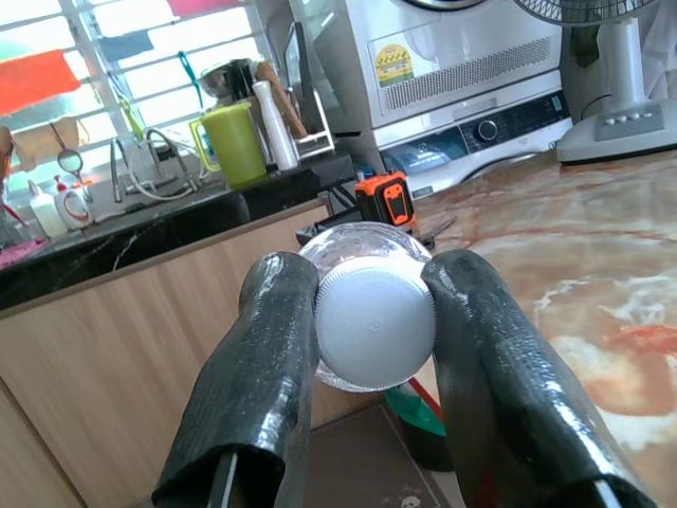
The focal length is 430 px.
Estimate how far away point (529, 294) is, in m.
0.391
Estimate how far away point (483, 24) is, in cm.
92.2
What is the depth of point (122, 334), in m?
1.085
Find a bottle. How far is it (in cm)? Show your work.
Location: (71, 206)
Edges: (56, 208), (80, 196)
Size in the image = sqrt((80 - 56)^2 + (208 - 196)^2) = 27 px
Real size ≈ 7.6 cm
Distance = focal length * real size / size in the image = 430 * 7.6 / 27 = 121.0 cm
